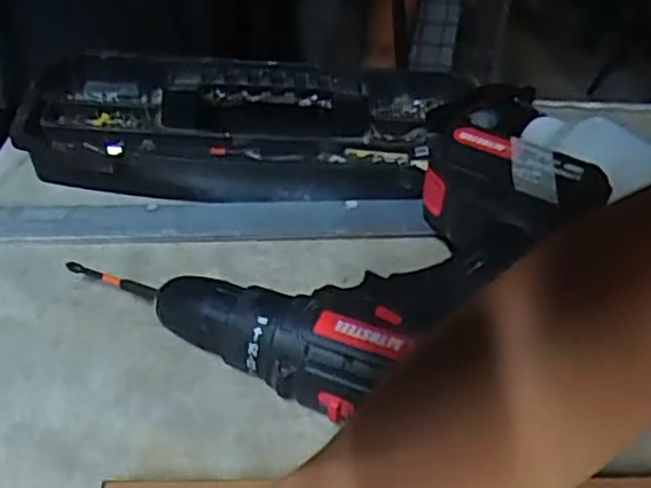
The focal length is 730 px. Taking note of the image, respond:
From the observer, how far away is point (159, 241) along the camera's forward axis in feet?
1.58

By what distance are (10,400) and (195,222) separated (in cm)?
17.9

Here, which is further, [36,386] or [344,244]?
[344,244]

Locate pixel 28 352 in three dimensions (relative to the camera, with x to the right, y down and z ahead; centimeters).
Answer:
(-16.1, 5.9, 39.0)

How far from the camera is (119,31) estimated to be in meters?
1.32

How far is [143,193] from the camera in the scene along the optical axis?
52.2cm

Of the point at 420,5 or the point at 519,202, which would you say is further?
the point at 420,5

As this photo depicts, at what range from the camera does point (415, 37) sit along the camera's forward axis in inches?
79.16

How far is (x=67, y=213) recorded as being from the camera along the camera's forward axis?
0.49 meters

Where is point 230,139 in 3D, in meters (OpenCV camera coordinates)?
(-0.074, -0.082, 0.572)

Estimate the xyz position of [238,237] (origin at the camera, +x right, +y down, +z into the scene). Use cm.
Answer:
(-5.8, -0.4, 49.0)

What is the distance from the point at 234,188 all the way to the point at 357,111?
0.506ft

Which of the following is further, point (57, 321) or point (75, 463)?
point (57, 321)

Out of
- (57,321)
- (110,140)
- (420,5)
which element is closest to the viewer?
(57,321)

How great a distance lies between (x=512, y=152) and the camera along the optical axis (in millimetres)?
443

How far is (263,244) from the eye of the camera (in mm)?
491

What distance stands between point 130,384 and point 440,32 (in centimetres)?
182.9

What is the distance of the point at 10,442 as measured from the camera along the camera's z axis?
0.34 m

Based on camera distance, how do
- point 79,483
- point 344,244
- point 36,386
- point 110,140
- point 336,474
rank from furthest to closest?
point 110,140 > point 344,244 > point 36,386 > point 79,483 > point 336,474

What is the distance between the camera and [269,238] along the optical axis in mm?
496

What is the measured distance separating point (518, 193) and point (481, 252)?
0.171 feet

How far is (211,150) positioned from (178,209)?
0.07 metres

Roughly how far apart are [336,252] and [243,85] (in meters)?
0.16
